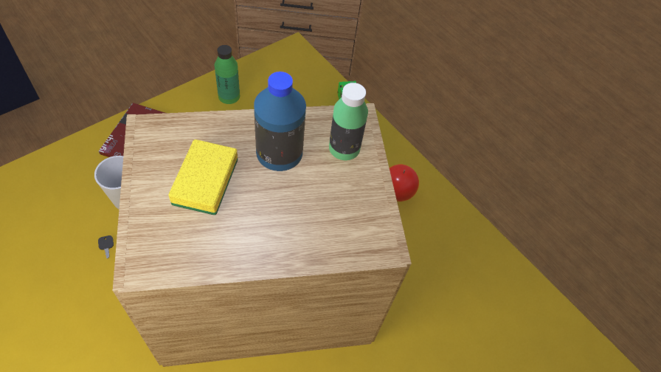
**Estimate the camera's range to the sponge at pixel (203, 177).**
735 millimetres

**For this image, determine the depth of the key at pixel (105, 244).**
1046 millimetres

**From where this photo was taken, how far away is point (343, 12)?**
2268 millimetres

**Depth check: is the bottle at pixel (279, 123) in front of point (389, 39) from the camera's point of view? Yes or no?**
yes

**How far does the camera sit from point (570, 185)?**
2351 millimetres

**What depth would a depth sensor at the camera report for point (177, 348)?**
864 millimetres

